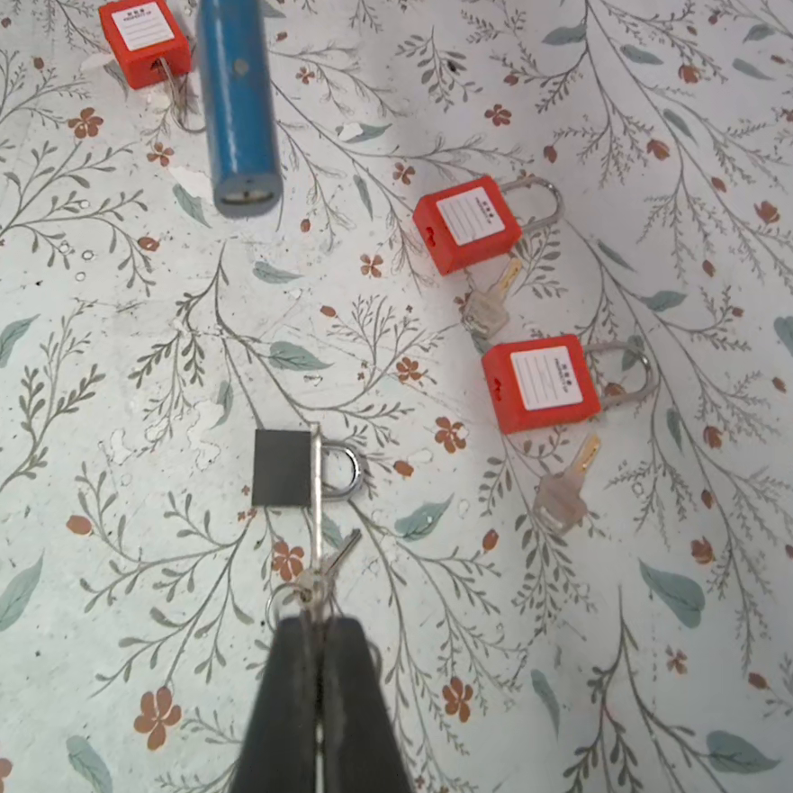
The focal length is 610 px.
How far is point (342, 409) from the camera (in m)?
0.30
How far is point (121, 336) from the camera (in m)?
0.30
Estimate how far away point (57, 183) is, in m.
0.33
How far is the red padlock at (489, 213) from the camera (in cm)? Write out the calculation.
True size ≈ 4.2 cm
Endpoints: (478, 179), (503, 255)
Size in pixels = √((503 − 478)² + (255 − 179)²) = 80 px
Distance = focal length × true size / size in pixels = 610 × 4.2 / 80 = 32.0 cm
